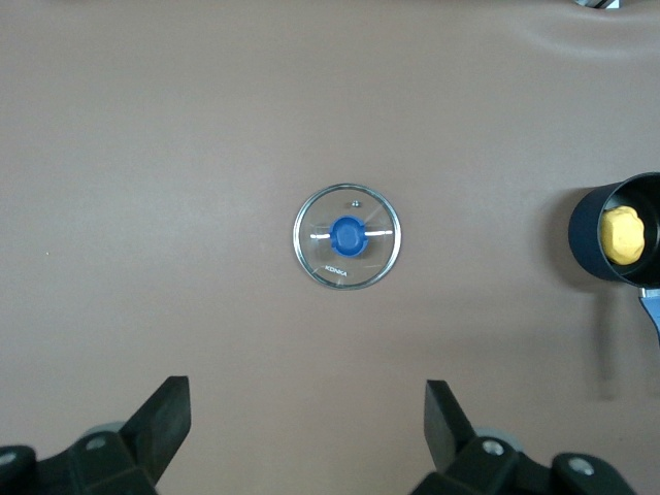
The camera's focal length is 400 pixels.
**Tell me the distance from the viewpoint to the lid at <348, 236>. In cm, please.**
60.2 centimetres

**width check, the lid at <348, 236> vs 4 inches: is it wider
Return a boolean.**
true

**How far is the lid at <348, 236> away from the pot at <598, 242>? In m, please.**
0.373 metres

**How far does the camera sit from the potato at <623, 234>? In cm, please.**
60.5 centimetres

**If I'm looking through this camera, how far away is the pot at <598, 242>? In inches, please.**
23.2 inches

